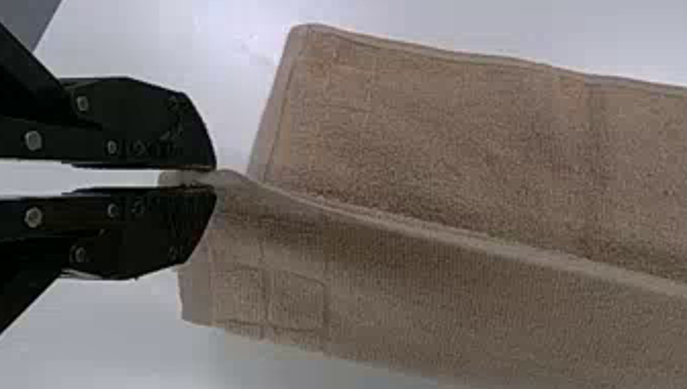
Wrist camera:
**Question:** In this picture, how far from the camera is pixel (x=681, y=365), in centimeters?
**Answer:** Around 23.0 centimeters.

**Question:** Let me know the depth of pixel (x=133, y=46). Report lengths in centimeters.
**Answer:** Roughly 32.7 centimeters.

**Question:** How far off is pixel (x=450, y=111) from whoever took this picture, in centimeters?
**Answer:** Maybe 29.6 centimeters.

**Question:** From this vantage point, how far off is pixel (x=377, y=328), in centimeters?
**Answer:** 24.6 centimeters, roughly.

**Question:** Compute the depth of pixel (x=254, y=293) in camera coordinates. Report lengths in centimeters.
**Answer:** Roughly 25.3 centimeters.

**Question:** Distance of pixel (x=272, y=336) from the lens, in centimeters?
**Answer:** 25.1 centimeters or so.

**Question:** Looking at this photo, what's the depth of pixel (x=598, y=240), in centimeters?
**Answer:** Around 26.1 centimeters.

